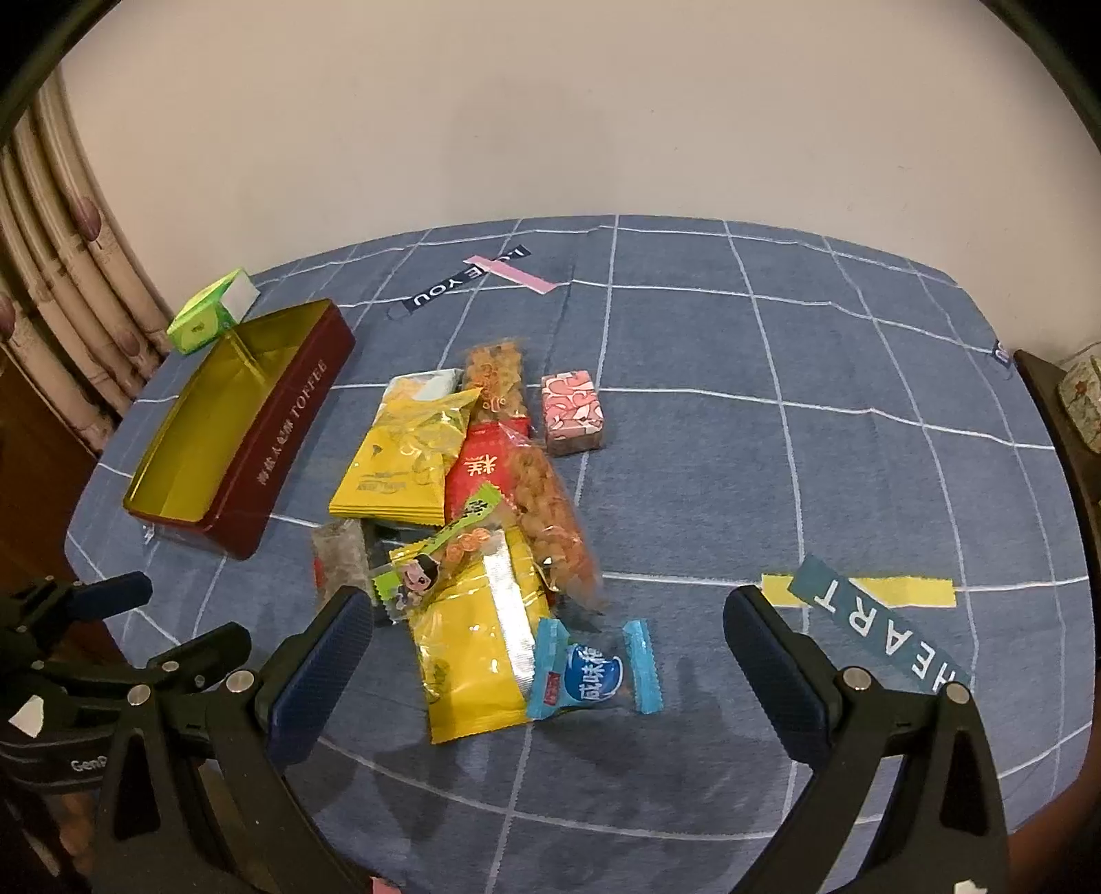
range to the blue candy: 154 millimeters
nearest pick (the long yellow packet, the blue checked cloth): the long yellow packet
camera range to the pink box: 238 millimeters
width of the pink box: 34 millimeters
